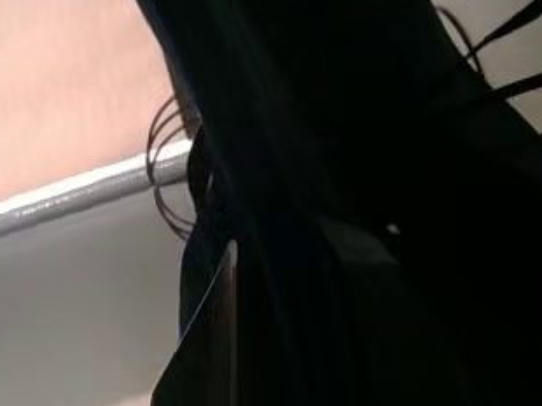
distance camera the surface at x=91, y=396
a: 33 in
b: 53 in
a: 33 in

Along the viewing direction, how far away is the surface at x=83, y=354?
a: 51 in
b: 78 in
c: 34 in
c: 34 in

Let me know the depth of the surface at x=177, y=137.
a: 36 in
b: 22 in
a: 36 in

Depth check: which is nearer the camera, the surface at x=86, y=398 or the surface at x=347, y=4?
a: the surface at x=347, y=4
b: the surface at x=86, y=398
a: the surface at x=347, y=4

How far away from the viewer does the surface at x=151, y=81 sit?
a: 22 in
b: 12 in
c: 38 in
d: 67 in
c: 38 in

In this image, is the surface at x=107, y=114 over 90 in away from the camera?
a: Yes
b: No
b: No

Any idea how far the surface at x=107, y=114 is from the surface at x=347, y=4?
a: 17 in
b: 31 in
b: 31 in

